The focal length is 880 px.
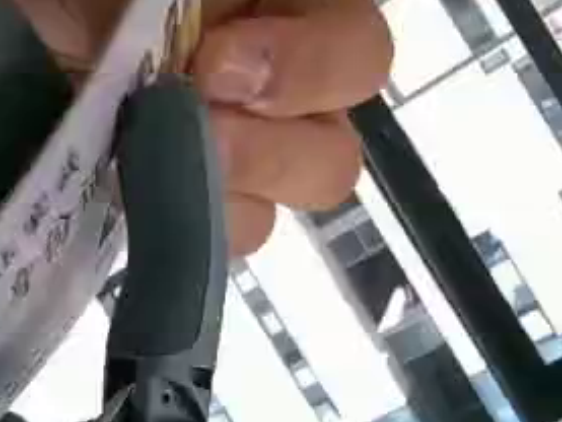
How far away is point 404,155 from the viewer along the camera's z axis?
3.63m

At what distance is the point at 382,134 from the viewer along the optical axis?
3633 millimetres

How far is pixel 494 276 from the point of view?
3.65 m

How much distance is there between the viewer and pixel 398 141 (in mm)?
3633

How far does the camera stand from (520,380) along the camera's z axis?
360.0 cm

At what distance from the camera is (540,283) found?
12.004 ft

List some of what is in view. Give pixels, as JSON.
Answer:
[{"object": "card", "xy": [49, 238]}]
